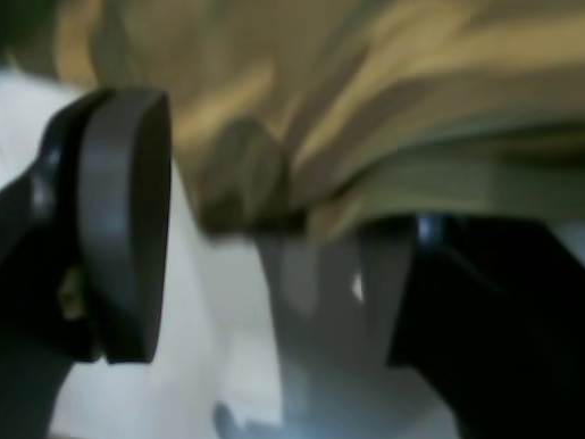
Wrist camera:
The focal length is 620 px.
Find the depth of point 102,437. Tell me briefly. From the viewpoint of this photo, point 102,437 is 20.5cm away.
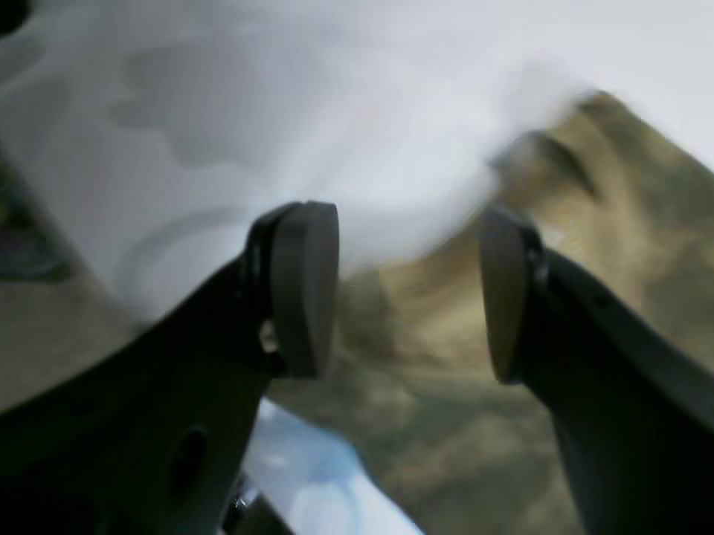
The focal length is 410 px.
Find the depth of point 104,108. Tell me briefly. From the viewpoint of this photo, point 104,108 is 22.1cm away.
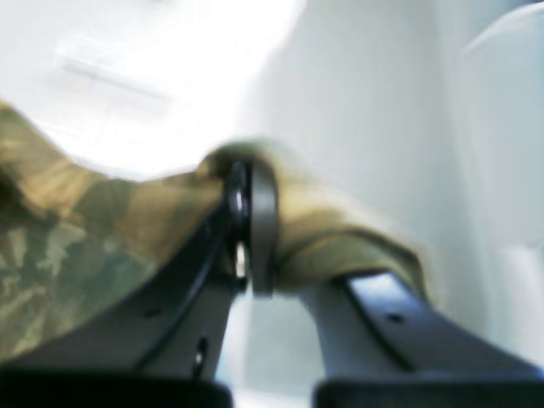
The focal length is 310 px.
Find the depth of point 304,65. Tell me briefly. From the viewpoint of this photo, point 304,65 is 54.4cm away.
